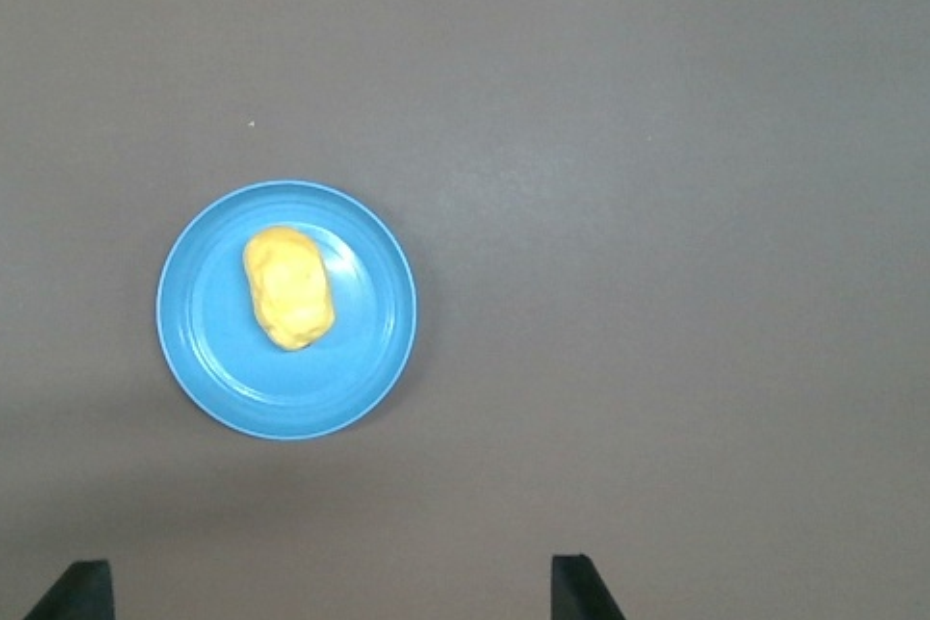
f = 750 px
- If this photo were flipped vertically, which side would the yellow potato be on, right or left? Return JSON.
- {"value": "left"}
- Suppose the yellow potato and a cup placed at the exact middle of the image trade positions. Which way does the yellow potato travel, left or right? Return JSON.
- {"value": "right"}
